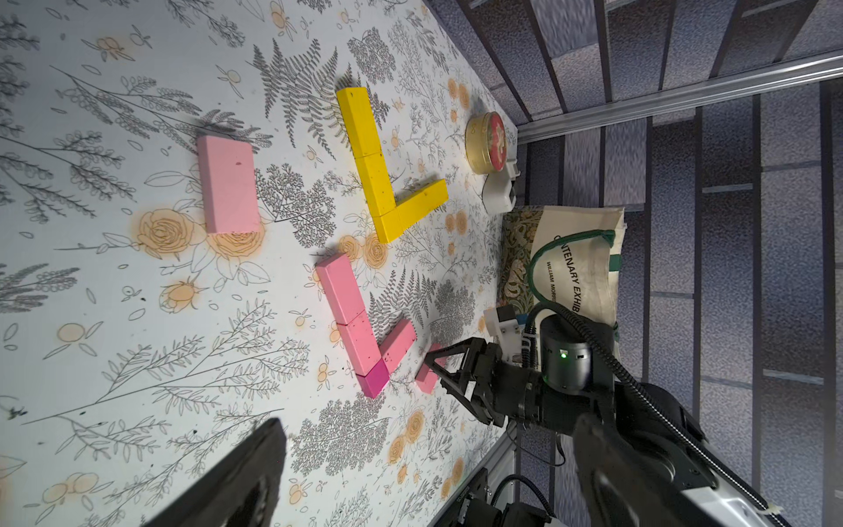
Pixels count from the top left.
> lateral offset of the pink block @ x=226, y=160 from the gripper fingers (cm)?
13.4 cm left.
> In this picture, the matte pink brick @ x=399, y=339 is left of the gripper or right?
left
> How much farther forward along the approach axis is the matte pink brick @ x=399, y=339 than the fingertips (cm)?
It's 21.7 cm.
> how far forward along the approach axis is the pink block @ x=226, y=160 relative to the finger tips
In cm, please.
Close to 14.5 cm.
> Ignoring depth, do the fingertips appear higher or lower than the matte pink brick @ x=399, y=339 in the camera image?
In the camera image, the fingertips appear lower than the matte pink brick @ x=399, y=339.
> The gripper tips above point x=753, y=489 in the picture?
Yes.
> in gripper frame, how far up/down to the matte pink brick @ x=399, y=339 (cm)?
Move 15.1 cm down.
